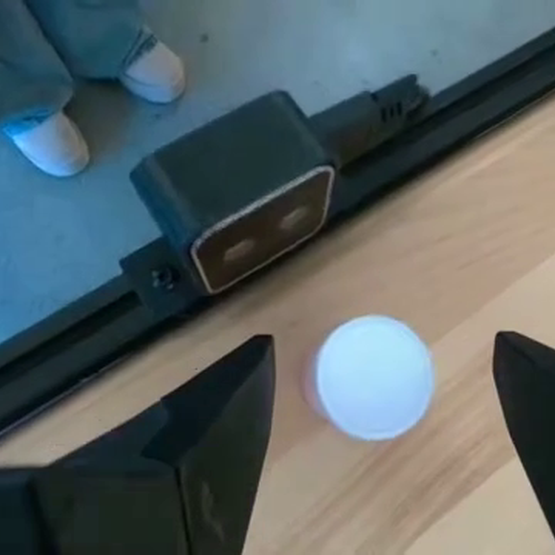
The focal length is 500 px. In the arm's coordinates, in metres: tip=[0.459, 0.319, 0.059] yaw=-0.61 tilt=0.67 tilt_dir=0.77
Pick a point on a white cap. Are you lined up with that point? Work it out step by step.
White cap: pixel (373, 369)
Going straight down, the gripper lands at: (392, 361)
Offset right in the picture ≈ -0.005 m
Offset up in the picture ≈ -0.002 m
Picture right, in the arm's axes = (cos(yaw), sin(yaw)) = (cos(-0.61), sin(-0.61)) = (0.820, -0.573)
Picture up, in the arm's axes = (-sin(yaw), cos(yaw)) = (0.573, 0.820)
Move = offset right × picture right + offset up × picture up = -0.005 × (0.820, -0.573) + (-0.002) × (0.573, 0.820) = (-0.005, 0.001) m
New position = tip + move = (0.459, 0.319) + (-0.005, 0.001) = (0.454, 0.320) m
Length of the move = √((-0.005)² + 0.001²) = 0.005 m
Lined up (within 0.02 m)? 0.005 < 0.02, so yes
